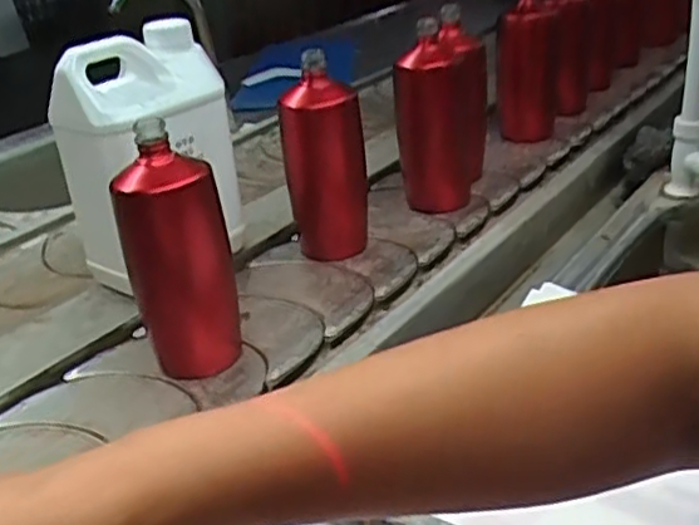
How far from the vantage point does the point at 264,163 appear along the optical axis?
121.2cm

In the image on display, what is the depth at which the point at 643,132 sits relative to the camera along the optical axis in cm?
102.9

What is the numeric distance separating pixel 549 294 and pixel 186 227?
32.7 centimetres

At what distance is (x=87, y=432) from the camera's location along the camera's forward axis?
59.7cm

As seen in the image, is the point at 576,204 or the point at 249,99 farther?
the point at 249,99

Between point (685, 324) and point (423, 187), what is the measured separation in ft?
2.181

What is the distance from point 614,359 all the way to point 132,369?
489 mm

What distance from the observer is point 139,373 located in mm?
675

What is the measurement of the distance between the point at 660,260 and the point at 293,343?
1.473ft

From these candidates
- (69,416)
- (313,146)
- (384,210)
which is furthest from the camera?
(384,210)

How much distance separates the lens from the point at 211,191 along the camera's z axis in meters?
0.613

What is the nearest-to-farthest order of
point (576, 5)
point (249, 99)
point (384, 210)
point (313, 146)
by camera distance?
point (313, 146)
point (384, 210)
point (576, 5)
point (249, 99)

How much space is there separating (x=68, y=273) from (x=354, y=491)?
678mm

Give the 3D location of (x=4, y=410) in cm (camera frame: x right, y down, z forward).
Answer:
(-28.2, 12.0, 62.7)

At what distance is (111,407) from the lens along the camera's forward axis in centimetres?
62.3

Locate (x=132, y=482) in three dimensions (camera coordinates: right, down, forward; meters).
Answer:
(-0.072, 0.073, 0.255)

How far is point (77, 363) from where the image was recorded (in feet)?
2.265

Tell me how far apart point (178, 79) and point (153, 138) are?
0.556 feet

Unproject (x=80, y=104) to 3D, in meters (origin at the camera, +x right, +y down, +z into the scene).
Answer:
(-0.237, -0.139, 0.680)

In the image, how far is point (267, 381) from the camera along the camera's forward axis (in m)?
0.627

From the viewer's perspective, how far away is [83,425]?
23.77 inches

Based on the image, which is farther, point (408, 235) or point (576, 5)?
point (576, 5)

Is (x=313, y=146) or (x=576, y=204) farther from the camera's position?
(x=576, y=204)
